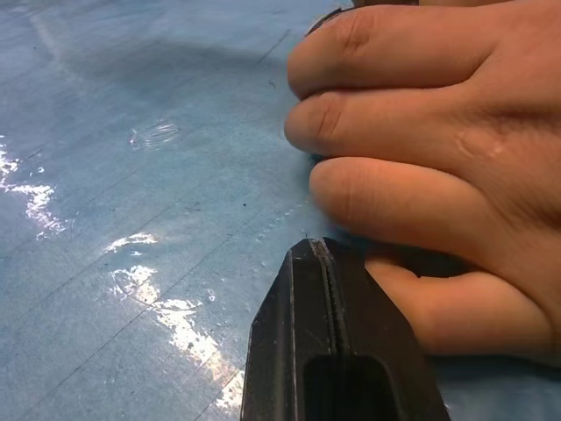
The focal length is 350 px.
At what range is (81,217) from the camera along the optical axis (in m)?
0.169

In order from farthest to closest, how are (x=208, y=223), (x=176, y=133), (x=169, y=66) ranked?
(x=169, y=66)
(x=176, y=133)
(x=208, y=223)

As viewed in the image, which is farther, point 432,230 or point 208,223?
point 208,223

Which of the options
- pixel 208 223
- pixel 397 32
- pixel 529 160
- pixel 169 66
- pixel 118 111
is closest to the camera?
pixel 529 160

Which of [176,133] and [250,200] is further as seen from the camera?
[176,133]

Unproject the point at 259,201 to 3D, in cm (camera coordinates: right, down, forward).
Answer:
(-0.8, -0.4, 15.9)

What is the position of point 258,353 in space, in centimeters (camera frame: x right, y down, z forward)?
(-0.4, 2.6, 6.2)

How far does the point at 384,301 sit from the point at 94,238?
0.138 metres

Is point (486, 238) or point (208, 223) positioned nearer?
point (486, 238)

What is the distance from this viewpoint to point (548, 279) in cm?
6.9

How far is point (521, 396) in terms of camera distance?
0.300 ft

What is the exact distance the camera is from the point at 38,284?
14.3 centimetres

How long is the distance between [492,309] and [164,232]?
125 mm

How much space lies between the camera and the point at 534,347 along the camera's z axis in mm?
75

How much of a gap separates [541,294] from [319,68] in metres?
0.079

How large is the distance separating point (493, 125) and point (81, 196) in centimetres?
18.6

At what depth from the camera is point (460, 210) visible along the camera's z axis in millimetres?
75

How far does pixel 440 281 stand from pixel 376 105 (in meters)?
0.049

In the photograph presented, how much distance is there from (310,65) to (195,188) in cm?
9.2

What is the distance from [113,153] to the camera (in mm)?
207

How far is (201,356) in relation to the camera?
0.111 m

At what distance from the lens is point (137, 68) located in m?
0.300

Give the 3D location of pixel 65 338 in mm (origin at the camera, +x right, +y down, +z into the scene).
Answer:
(-77, 47, 124)
